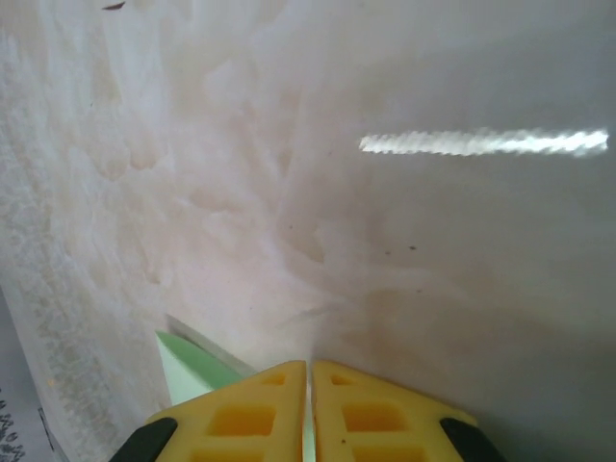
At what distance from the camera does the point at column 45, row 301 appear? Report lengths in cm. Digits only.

30.7

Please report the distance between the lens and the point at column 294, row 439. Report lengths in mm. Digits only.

58

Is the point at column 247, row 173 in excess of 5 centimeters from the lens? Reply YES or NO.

YES

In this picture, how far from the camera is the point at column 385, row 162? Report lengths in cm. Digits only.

6.7

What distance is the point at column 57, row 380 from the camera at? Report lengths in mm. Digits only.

378

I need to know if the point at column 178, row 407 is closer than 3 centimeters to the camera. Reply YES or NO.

NO

